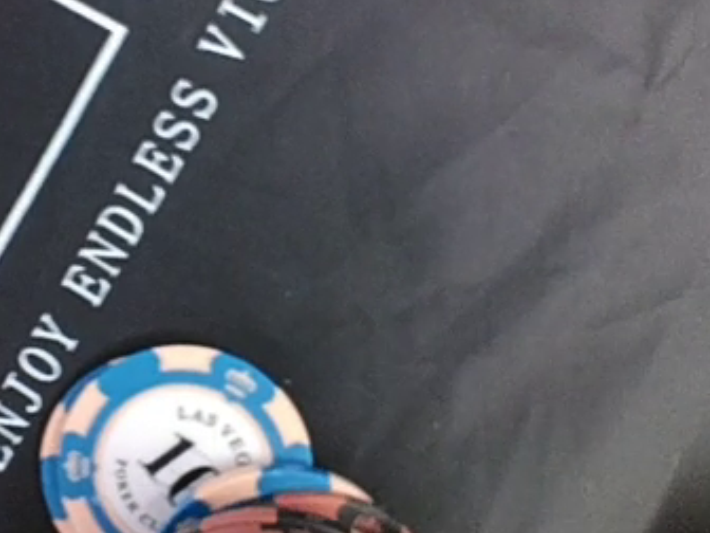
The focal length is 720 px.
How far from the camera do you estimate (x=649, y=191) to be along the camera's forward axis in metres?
0.120

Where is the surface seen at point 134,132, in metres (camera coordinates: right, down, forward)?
(-0.036, -0.022, 0.111)

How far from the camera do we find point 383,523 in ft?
0.322

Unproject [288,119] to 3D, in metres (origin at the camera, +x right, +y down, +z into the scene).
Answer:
(-0.011, -0.024, 0.114)

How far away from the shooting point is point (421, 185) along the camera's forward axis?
0.116m

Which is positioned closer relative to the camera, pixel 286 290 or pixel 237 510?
pixel 237 510

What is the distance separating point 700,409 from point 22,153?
0.126m

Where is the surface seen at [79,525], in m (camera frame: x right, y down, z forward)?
(-0.042, 0.041, 0.102)

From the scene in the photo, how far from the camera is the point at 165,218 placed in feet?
0.366

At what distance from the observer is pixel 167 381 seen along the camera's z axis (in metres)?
0.106

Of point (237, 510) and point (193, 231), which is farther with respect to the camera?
point (193, 231)

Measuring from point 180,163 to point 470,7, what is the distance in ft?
0.182

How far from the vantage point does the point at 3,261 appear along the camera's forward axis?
0.355 ft

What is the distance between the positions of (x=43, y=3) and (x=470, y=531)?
0.375 ft

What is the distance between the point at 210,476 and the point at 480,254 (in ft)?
0.181

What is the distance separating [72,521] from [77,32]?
3.15 inches

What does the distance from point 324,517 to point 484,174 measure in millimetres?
60

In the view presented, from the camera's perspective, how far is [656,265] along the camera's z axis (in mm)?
120

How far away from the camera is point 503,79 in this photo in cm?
11.7

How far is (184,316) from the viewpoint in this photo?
11.1 cm
